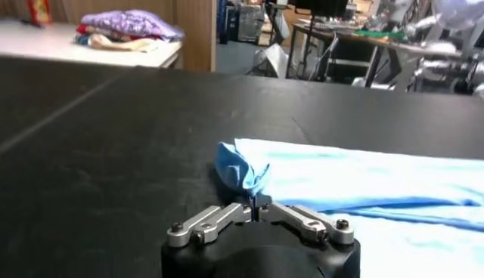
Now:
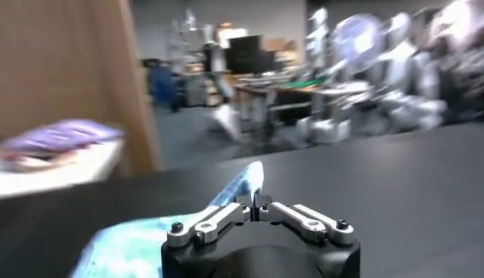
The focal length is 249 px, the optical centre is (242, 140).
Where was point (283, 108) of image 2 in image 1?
[340, 63]
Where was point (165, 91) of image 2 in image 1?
[219, 19]
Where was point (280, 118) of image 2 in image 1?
[331, 73]
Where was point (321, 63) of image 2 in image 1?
[402, 16]
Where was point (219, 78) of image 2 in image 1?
[280, 13]
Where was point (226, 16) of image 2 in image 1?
out of view
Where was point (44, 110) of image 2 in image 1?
[111, 0]
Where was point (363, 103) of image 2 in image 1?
[444, 72]
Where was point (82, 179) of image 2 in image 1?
[149, 65]
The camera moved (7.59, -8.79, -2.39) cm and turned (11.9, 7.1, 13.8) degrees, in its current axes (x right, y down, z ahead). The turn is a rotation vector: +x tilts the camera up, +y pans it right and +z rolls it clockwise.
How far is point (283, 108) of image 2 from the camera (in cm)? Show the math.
In image 1: (340, 63)
Lens distortion: small
With the camera's turn undone = (340, 63) rotated by (-11.9, -7.1, -13.8) degrees = (289, 103)
Disparity in x = 289 - 283 = 6 px, too small to triangulate
Estimated depth ~ 398.5 cm
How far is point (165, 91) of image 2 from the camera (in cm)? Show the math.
In image 1: (219, 19)
Lens distortion: small
With the camera's turn undone = (219, 19) rotated by (-11.9, -7.1, -13.8) degrees = (169, 87)
Disparity in x = 169 - 165 = 4 px, too small to triangulate
Estimated depth ~ 703.3 cm
